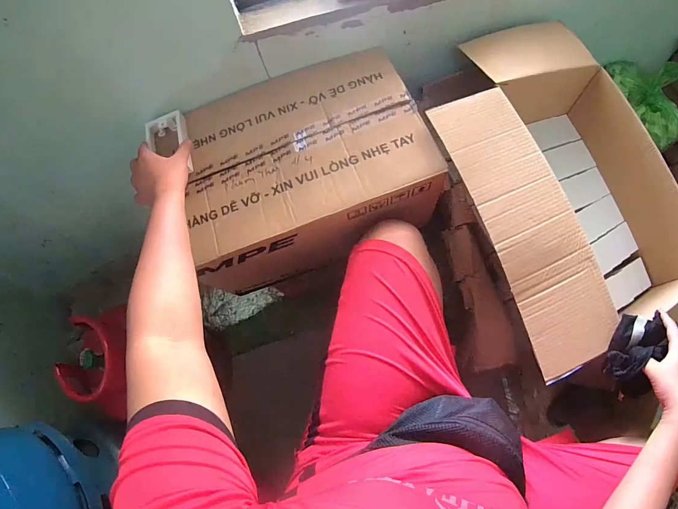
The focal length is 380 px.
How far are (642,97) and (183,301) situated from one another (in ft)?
4.260

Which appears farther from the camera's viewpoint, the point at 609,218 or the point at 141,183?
the point at 609,218

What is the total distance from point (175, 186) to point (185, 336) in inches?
9.34

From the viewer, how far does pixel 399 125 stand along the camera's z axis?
0.593m

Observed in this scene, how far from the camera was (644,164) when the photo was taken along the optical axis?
555mm

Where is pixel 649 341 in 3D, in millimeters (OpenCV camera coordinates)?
(457, 135, 401)

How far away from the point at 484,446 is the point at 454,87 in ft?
2.551

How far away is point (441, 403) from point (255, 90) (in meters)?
0.613

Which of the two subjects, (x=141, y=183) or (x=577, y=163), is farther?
(x=577, y=163)

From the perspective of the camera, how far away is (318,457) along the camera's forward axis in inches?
18.82

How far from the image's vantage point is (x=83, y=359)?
0.645 metres

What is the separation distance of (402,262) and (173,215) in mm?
335

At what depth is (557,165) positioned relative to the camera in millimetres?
762

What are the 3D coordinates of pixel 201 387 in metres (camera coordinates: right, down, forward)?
(-0.125, 0.121, 0.309)

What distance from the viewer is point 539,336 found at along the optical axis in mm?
483

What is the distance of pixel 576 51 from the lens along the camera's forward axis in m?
0.579

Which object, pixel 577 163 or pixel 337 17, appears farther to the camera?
pixel 577 163

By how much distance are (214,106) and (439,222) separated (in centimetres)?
52.2

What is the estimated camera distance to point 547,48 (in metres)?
0.589

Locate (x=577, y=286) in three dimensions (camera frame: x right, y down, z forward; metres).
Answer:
(0.356, 0.051, 0.477)

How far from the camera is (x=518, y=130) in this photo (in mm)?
532
